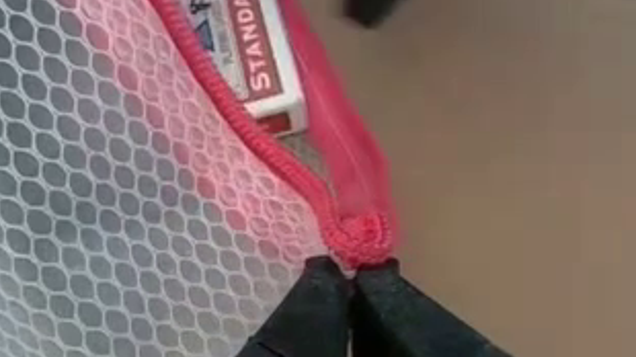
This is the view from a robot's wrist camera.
- viewer distance to the point at x=282, y=310: 0.084 meters
- the point at x=589, y=113 camera distance: 0.228 meters
- farther from lens, the point at x=585, y=327 or the point at x=380, y=89: the point at x=380, y=89
- the point at x=511, y=204 camera depth: 0.215 meters
- the point at x=579, y=202 distance from lens: 0.215 meters
- the point at x=423, y=271 distance from lens: 0.207 meters
- estimated 3D distance, the point at x=511, y=204 to the point at x=589, y=113: 0.043 meters
